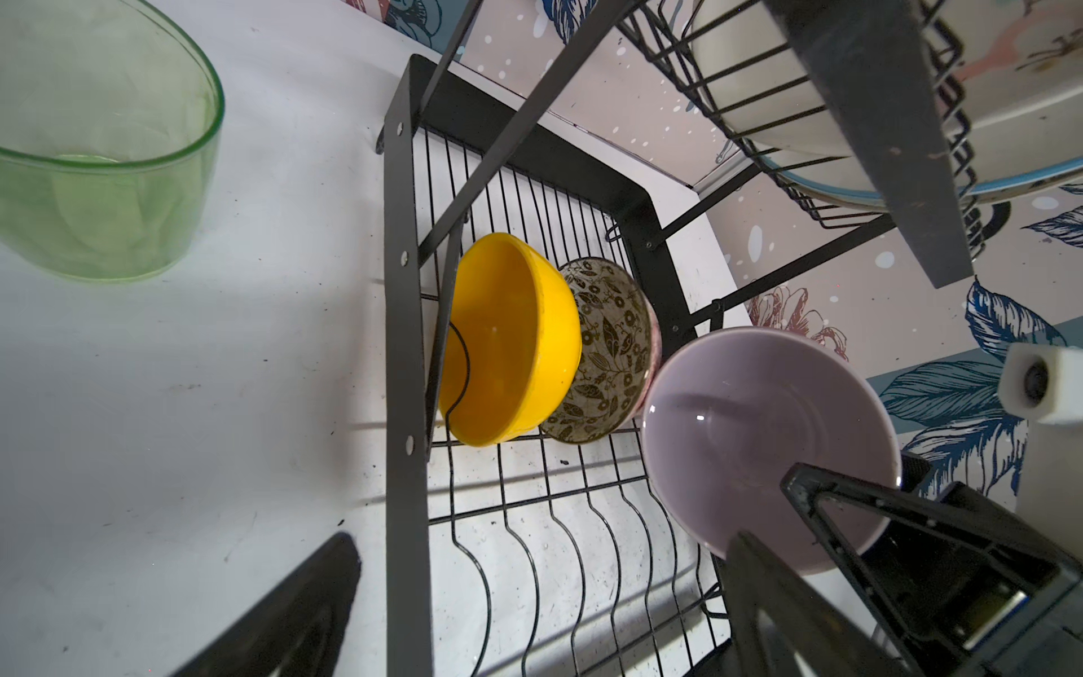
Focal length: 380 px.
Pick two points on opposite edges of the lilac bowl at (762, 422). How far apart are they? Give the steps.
Physical size ≈ 11.7 cm
Edge pixels: (691, 535), (837, 355)
Apparent size = sqrt((837 - 691)^2 + (535 - 355)^2) = 232 px
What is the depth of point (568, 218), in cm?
41.0
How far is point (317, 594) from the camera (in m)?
0.078
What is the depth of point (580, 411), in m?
0.284
